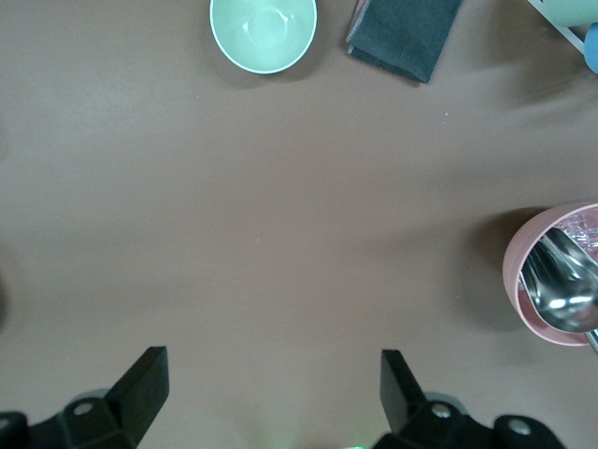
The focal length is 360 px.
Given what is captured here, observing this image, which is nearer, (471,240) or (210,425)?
(471,240)

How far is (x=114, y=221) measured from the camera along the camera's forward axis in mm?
517

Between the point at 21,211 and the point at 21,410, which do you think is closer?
the point at 21,211

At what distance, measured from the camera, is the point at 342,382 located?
0.594 m

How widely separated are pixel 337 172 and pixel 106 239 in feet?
1.141

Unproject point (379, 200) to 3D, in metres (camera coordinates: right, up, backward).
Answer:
(0.111, 0.036, -0.514)

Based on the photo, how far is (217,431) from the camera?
0.617 m

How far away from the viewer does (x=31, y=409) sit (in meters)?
0.601

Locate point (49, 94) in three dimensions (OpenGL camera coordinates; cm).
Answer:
(-33.1, 17.2, -47.1)

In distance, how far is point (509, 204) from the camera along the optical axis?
20.36 inches

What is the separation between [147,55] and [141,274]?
0.304m

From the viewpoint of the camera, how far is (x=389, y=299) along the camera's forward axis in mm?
555

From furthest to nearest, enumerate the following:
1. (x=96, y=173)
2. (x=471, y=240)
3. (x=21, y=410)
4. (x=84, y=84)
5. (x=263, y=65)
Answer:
1. (x=21, y=410)
2. (x=471, y=240)
3. (x=96, y=173)
4. (x=84, y=84)
5. (x=263, y=65)

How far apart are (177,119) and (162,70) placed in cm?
6.2

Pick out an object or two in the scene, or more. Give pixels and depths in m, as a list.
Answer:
- pink bowl (517, 265): 0.460 m

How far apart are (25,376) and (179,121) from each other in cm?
49.1

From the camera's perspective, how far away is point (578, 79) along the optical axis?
47.3 centimetres

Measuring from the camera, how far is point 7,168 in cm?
49.6
